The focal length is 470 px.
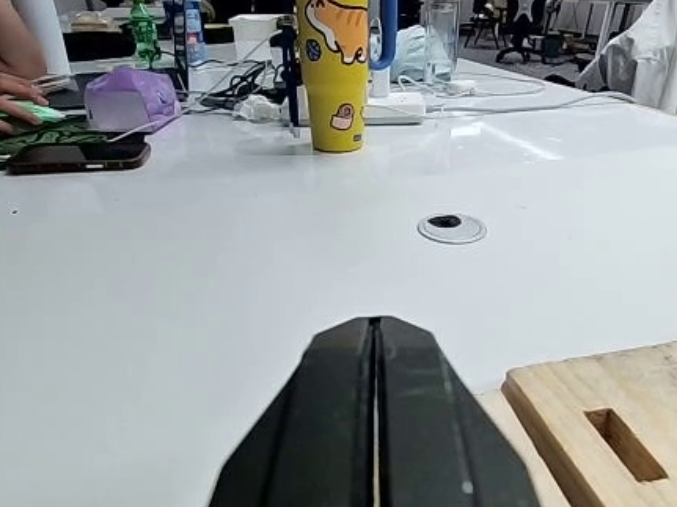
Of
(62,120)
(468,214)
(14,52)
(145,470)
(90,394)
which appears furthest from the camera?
(14,52)

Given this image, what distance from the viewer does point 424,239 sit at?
390 mm

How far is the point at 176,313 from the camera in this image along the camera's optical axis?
1.025 ft

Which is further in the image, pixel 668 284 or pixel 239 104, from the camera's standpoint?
pixel 239 104

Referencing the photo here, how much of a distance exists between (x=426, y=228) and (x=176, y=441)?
26.3cm

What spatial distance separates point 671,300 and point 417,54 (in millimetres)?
825

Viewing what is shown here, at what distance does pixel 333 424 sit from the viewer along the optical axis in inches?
2.62

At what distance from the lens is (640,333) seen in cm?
27.0

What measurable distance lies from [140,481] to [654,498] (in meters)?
0.203

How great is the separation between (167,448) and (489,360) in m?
0.171

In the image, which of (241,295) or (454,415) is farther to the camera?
(241,295)

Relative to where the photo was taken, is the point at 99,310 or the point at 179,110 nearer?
the point at 99,310

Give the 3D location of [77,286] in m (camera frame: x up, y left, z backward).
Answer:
(-0.024, 0.184, -0.349)

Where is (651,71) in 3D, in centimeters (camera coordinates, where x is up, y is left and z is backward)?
(48.2, -83.1, -126.9)

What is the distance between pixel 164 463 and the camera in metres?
0.210

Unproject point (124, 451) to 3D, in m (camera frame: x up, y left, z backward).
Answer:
(-0.091, 0.098, -0.217)

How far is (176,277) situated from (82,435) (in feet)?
0.477

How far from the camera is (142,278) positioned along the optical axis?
354 millimetres

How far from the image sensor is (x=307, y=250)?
1.253 feet

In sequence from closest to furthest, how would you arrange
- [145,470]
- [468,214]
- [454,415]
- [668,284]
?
[454,415] < [145,470] < [668,284] < [468,214]

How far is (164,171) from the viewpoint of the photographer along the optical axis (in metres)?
0.576

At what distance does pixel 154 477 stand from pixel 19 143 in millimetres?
602

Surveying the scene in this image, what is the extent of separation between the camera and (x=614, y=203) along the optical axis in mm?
443
